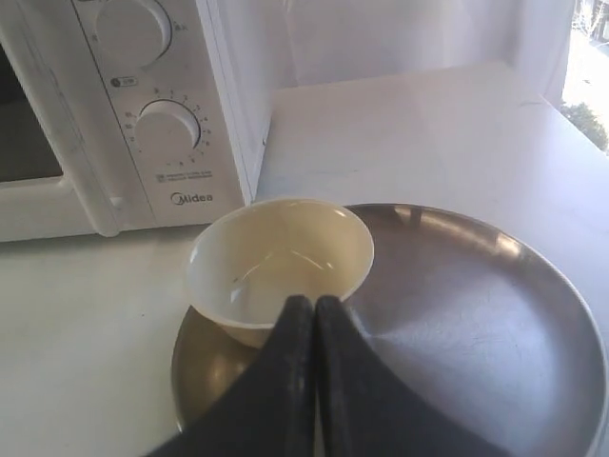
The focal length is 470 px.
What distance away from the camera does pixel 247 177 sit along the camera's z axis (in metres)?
0.419

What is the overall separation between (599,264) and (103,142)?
1.188ft

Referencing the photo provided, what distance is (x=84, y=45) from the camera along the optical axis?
31.2 cm

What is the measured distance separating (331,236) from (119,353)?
6.38 inches

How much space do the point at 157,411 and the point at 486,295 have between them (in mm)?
211

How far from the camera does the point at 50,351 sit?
1.043 ft

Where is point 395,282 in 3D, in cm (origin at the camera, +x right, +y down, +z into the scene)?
(6.3, 4.9, 32.0)

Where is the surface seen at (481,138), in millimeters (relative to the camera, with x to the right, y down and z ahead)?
(188, -75, 496)

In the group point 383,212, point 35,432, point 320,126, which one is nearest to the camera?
point 35,432

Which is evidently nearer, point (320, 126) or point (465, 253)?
point (465, 253)

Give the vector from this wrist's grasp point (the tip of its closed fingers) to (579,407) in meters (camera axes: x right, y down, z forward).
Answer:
(0.133, 0.062, 0.110)

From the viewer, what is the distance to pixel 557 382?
0.245 metres

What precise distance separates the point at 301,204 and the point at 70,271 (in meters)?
0.202

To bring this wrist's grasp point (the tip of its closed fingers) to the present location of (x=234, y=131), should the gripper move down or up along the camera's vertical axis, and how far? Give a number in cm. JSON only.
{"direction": "up", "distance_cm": 9.7}

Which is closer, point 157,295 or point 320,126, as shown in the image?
point 157,295

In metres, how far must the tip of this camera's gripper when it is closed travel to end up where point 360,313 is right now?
0.186

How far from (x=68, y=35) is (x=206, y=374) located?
0.763ft

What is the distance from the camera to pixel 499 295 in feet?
0.980

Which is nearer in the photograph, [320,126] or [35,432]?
[35,432]

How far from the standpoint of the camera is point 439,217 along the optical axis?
14.31 inches

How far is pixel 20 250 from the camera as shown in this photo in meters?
0.424

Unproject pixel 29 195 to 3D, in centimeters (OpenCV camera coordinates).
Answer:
(-22.5, -1.2, 39.0)

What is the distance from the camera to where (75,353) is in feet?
1.028

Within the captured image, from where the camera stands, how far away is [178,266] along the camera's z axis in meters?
0.377

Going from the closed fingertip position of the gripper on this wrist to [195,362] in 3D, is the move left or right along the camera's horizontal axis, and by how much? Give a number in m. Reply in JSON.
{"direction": "left", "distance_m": 0.066}

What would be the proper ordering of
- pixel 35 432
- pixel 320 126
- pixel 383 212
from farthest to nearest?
pixel 320 126, pixel 383 212, pixel 35 432

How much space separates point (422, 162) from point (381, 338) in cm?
23.6
